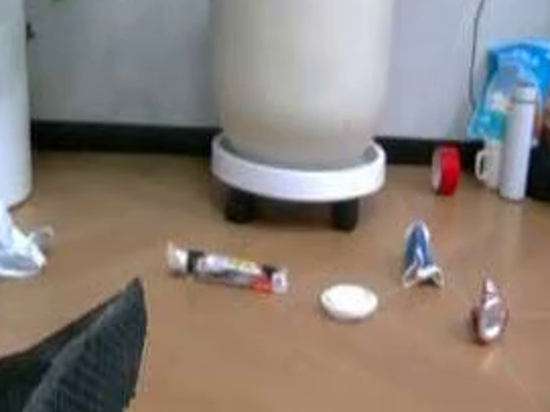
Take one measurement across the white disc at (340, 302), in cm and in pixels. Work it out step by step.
True size ≈ 8.9 cm
Edges: (321, 302), (376, 302)
Apparent size = 376 - 321 = 55 px
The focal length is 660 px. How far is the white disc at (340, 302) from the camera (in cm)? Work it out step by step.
Depth = focal length · true size / apparent size = 660 · 8.9 / 55 = 106.8 cm
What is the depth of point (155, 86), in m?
1.696
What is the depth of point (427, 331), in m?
1.034
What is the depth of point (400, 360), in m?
0.955
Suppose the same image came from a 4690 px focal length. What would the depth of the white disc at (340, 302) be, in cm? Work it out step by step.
Depth = focal length · true size / apparent size = 4690 · 8.9 / 55 = 758.9 cm
